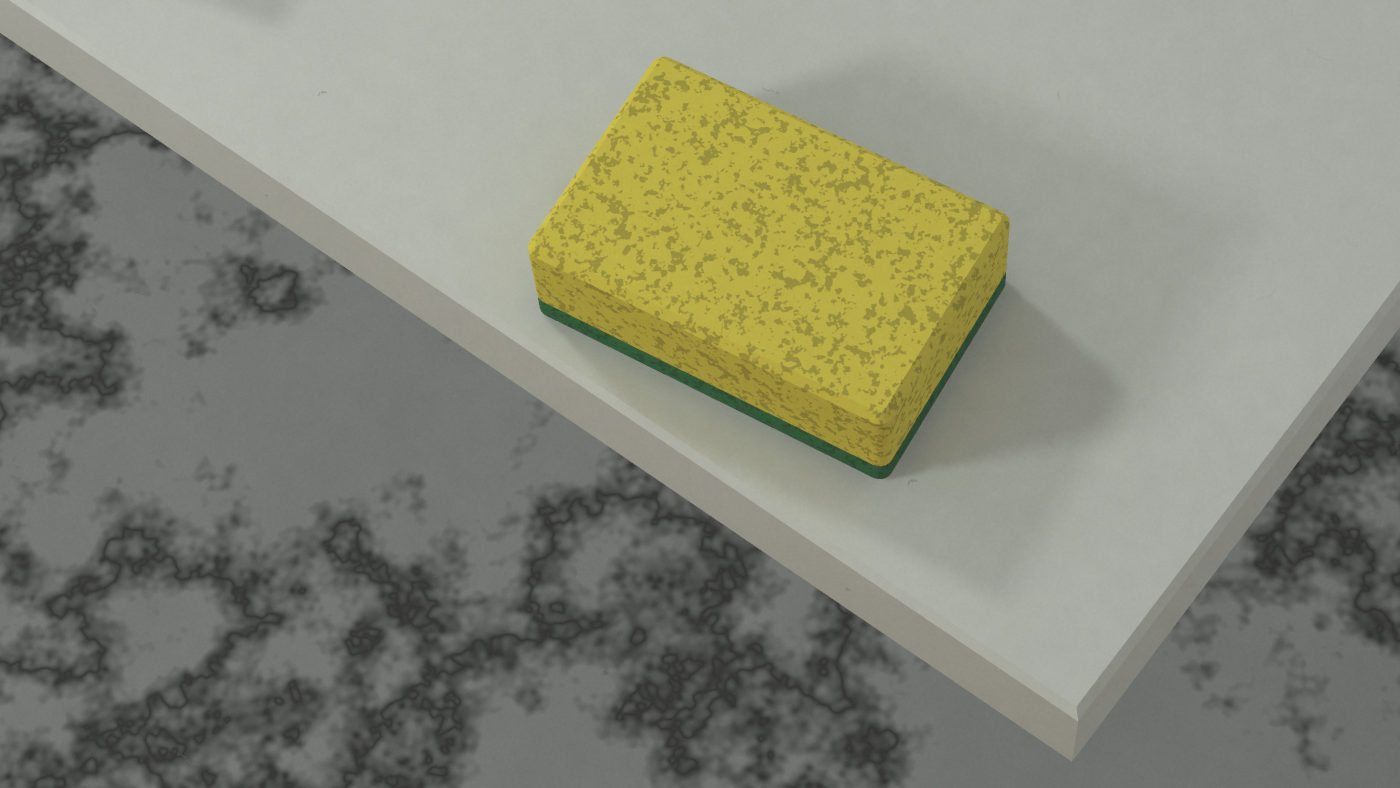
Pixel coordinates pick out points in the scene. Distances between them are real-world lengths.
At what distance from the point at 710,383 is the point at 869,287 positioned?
1.82 inches

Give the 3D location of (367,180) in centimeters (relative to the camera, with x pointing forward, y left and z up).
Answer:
(78.5, 8.3, 5.3)

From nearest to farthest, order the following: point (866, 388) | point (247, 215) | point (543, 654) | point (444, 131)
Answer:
point (866, 388)
point (444, 131)
point (543, 654)
point (247, 215)

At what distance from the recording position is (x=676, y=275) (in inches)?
28.78

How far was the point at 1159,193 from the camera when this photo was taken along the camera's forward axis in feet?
2.530

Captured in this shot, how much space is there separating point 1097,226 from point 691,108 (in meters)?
0.104

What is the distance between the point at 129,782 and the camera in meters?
1.535

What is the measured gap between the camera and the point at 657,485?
1.594 metres

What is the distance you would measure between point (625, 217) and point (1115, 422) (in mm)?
126

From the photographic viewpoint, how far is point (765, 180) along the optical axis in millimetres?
742

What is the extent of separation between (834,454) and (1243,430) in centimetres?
9.7

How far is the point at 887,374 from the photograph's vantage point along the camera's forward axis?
2.350 ft

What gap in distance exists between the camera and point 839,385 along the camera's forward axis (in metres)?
0.716

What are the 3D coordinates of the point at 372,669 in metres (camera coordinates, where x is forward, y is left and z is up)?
(1.556, 0.162, -0.137)

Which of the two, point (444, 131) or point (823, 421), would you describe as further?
point (444, 131)

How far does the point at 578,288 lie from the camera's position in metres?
0.739
